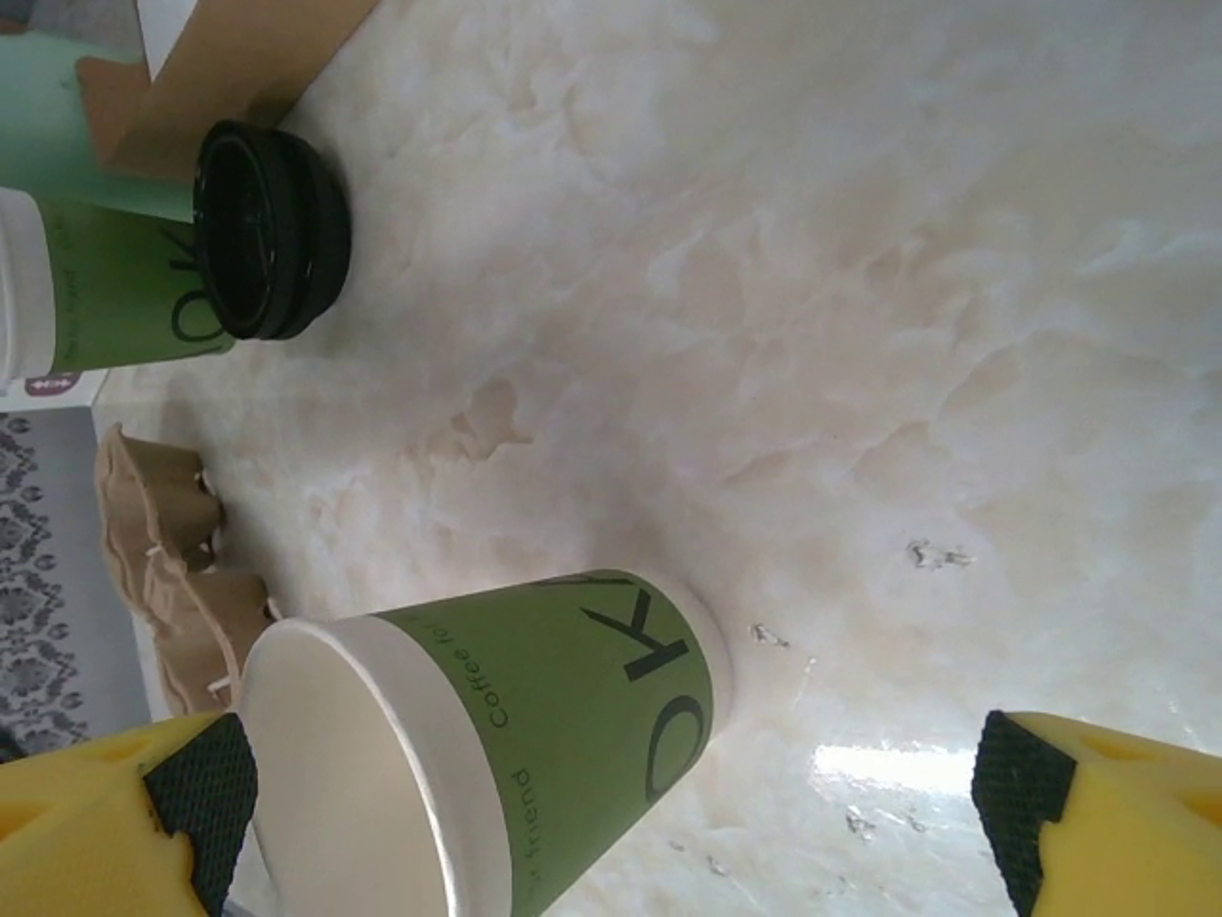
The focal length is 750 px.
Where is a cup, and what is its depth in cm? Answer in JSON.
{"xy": [100, 285], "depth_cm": 32.2}
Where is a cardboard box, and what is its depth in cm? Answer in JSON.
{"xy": [243, 58], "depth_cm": 29.9}
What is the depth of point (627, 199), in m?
0.22
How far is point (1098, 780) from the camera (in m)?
0.07
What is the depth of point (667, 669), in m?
0.19
